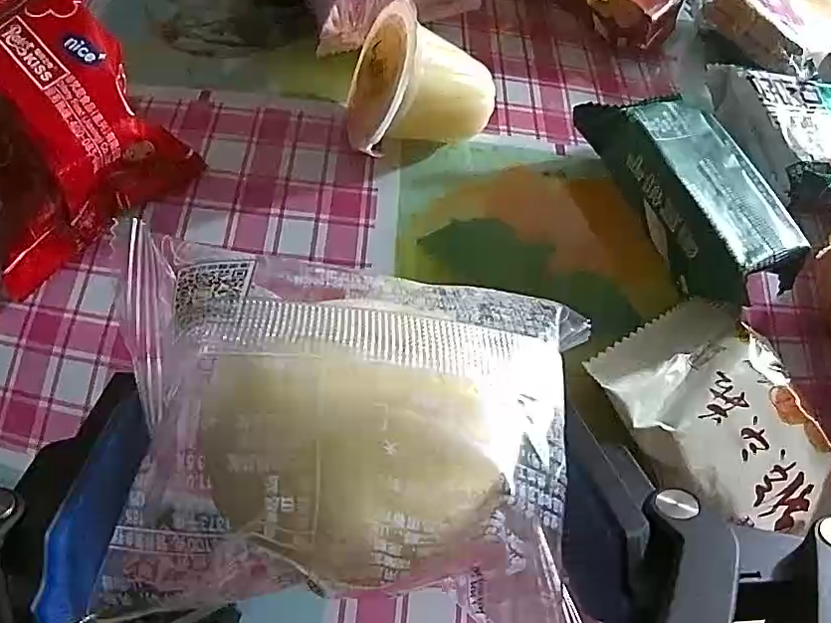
Which way in the image should the red packet near [33, 108] be dragged so it ends up nearer the jelly cup near [421, 89], right or left? -> right
With only leftward moves allowed in the camera's view, which of the jelly cup near [421, 89] or the red packet near [33, 108] should be moved to close the gap between them? -> the jelly cup
